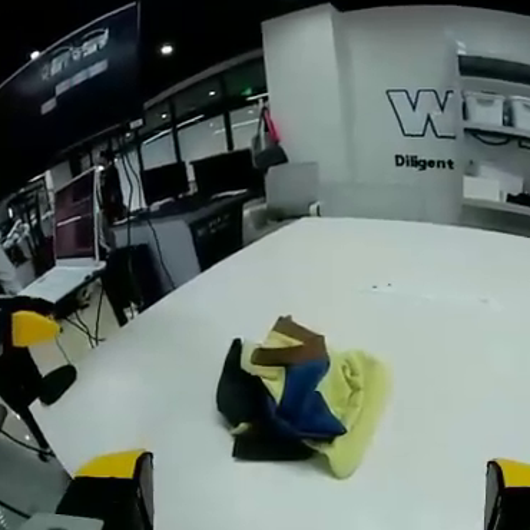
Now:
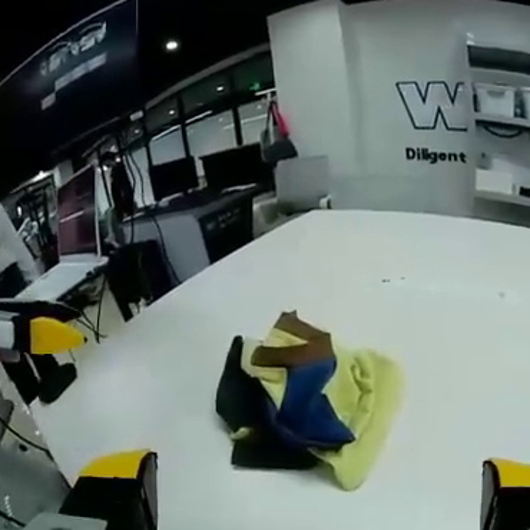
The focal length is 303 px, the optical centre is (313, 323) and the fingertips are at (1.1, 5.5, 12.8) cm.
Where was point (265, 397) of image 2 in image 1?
[265, 393]
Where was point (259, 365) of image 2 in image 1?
[259, 365]
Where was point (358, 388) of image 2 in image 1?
[349, 386]
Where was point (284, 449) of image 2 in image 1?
[281, 441]
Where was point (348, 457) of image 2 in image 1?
[341, 448]
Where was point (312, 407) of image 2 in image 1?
[307, 403]
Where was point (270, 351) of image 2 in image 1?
[268, 352]
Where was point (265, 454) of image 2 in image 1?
[264, 447]
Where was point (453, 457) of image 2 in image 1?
[444, 452]
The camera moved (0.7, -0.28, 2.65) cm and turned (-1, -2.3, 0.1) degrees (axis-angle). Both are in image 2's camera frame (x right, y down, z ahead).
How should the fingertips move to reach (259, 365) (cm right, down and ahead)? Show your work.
Match in image 1: (259, 365)
Lens distortion: too large to triangulate
Estimated depth: about 27.5 cm
Right of the camera: about -4.9 cm
Down from the camera: about 4.0 cm
Offset = (right, down, depth) - fingertips = (-4.9, 4.0, 27.5) - (1.1, 5.5, 12.8) = (-6.0, -1.5, 14.7) cm
Is that point where the fingertips would close? no
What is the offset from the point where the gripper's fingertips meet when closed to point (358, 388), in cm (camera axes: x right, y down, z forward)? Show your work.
Match in image 1: (349, 386)
Lens distortion: small
Corrected for the turn = (349, 386) rotated by (1, 2.3, -0.1) degrees = (361, 381)
Shift in y = 381 - 388 = -7 px, too small to triangulate
Estimated depth: about 32.3 cm
Right of the camera: about 5.0 cm
Down from the camera: about 7.2 cm
Offset = (right, down, depth) - fingertips = (5.0, 7.2, 32.3) - (1.1, 5.5, 12.8) = (3.9, 1.7, 19.5) cm
Is that point where the fingertips would close? no
